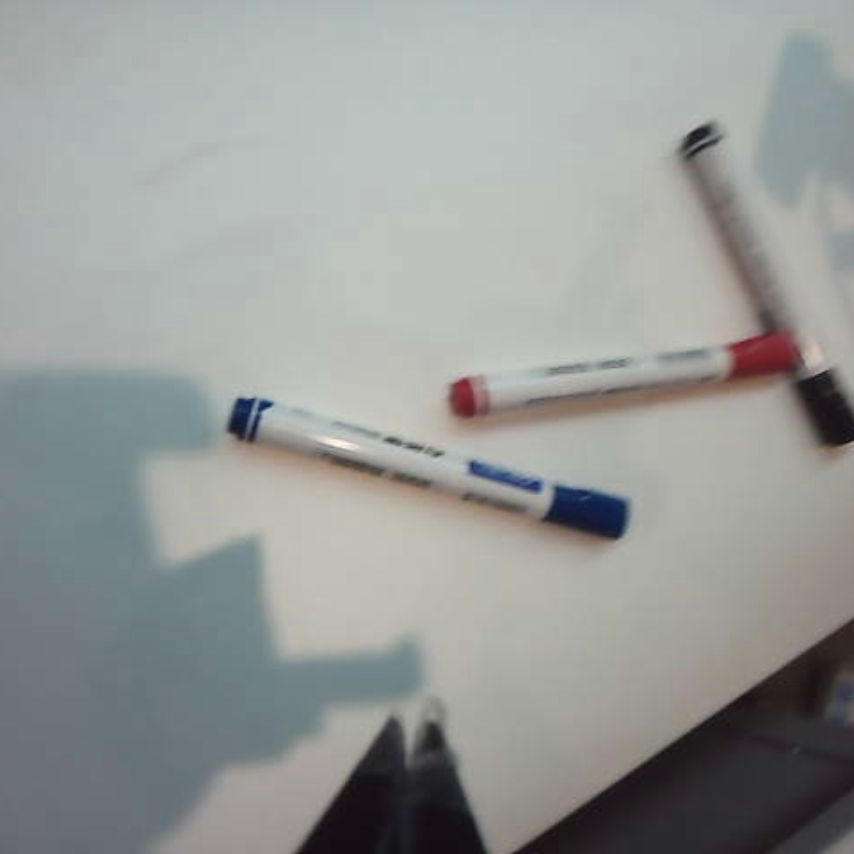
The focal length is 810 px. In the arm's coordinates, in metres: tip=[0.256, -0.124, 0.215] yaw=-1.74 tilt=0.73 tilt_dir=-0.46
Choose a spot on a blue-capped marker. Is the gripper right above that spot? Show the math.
Blue-capped marker: pixel (372, 452)
Spot straight below the gripper: (317, 640)
Offset right in the image: about 0.013 m
Offset up in the image: about 0.062 m
Image right, in the arm's axes = (cos(yaw), sin(yaw)) = (cos(-1.74), sin(-1.74)) = (-0.168, -0.986)
Image up, in the arm's axes = (-sin(yaw), cos(yaw)) = (0.986, -0.168)
Move = offset right * image right + offset up * image up = 0.013 * (-0.168, -0.986) + 0.062 * (0.986, -0.168) = (0.059, -0.023) m
Goal = tip + move = (0.256, -0.124) + (0.059, -0.023) = (0.315, -0.147) m
Length of the move = sqrt(0.059^2 + (-0.023)^2) = 0.063 m
Lined up (within 0.02 m)? 0.063 >= 0.02, so no
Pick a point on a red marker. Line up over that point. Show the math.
Red marker: pixel (767, 354)
Spot straight below the gripper: (317, 640)
Offset right in the image: about 0.170 m
Offset up in the image: about 0.114 m
Image right, in the arm's axes = (cos(yaw), sin(yaw)) = (cos(-1.74), sin(-1.74)) = (-0.168, -0.986)
Image up, in the arm's axes = (-sin(yaw), cos(yaw)) = (0.986, -0.168)
Move = offset right * image right + offset up * image up = 0.170 * (-0.168, -0.986) + 0.114 * (0.986, -0.168) = (0.084, -0.187) m
Goal = tip + move = (0.256, -0.124) + (0.084, -0.187) = (0.340, -0.311) m
Length of the move = sqrt(0.084^2 + (-0.187)^2) = 0.205 m
Lined up before moving (within 0.02 m)? 0.205 >= 0.02, so no
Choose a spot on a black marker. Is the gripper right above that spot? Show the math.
Black marker: pixel (831, 410)
Spot straight below the gripper: (317, 640)
Offset right in the image: about 0.201 m
Offset up in the image: about 0.094 m
Image right, in the arm's axes = (cos(yaw), sin(yaw)) = (cos(-1.74), sin(-1.74)) = (-0.168, -0.986)
Image up, in the arm's axes = (-sin(yaw), cos(yaw)) = (0.986, -0.168)
Move = offset right * image right + offset up * image up = 0.201 * (-0.168, -0.986) + 0.094 * (0.986, -0.168) = (0.059, -0.214) m
Goal = tip + move = (0.256, -0.124) + (0.059, -0.214) = (0.315, -0.338) m
Length of the move = sqrt(0.059^2 + (-0.214)^2) = 0.222 m
Lined up (within 0.02 m)? 0.222 >= 0.02, so no
